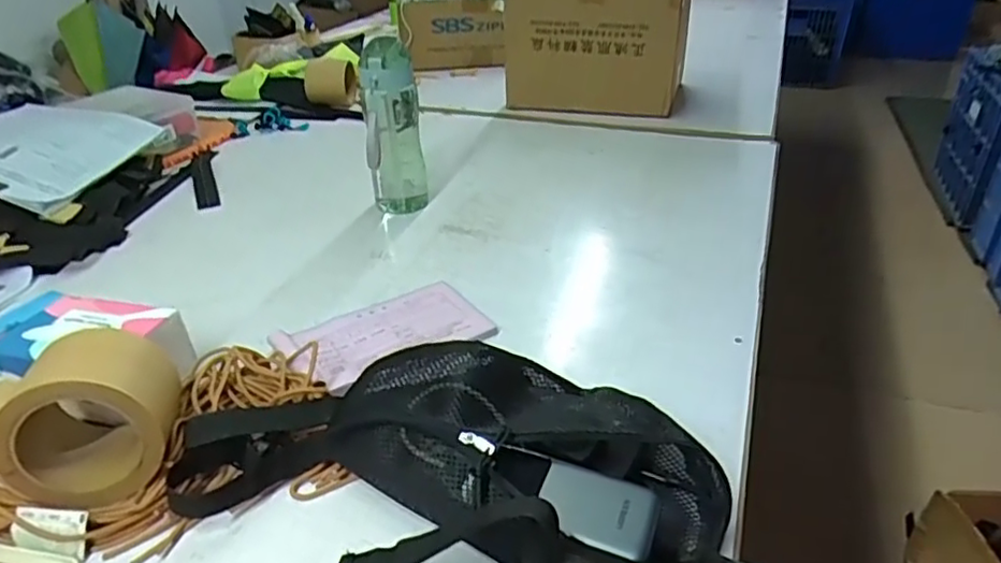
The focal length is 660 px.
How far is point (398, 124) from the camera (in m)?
0.807
